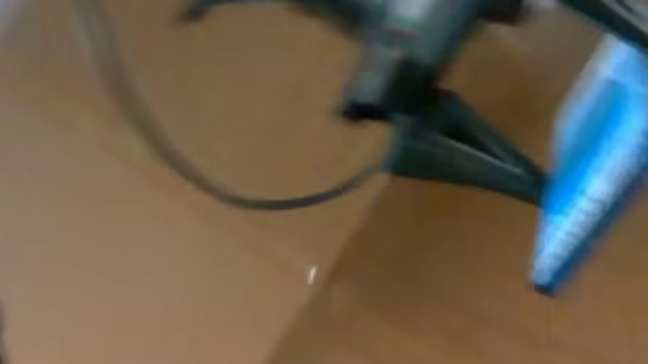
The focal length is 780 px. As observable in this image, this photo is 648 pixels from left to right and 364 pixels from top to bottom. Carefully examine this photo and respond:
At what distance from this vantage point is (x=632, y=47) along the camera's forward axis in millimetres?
302

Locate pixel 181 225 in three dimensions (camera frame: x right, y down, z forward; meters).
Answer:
(-0.167, 0.055, 0.983)

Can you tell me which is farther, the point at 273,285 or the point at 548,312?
the point at 273,285

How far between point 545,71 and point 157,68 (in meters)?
0.446

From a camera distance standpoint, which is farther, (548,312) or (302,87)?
(302,87)

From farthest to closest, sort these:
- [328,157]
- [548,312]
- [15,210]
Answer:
[328,157] → [15,210] → [548,312]

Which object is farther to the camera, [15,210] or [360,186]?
[360,186]

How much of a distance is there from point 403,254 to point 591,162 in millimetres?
557

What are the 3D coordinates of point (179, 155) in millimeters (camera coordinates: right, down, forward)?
(-167, -29, 979)

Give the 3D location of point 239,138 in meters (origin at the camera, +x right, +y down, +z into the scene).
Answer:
(-0.098, -0.050, 0.991)

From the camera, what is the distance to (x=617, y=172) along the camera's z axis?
0.258m

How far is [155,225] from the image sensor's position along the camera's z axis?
3.208ft

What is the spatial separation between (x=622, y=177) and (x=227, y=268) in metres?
0.779

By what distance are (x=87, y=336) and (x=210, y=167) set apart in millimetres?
248

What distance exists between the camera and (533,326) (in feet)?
1.790

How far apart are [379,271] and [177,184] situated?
277 millimetres

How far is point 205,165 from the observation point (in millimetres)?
985

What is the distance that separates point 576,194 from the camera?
0.914ft

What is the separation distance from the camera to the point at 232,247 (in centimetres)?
99.7

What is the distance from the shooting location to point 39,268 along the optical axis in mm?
956

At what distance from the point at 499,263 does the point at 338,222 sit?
398 mm

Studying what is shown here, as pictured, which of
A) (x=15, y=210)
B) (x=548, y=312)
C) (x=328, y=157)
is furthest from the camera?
(x=328, y=157)

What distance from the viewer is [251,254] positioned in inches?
39.38
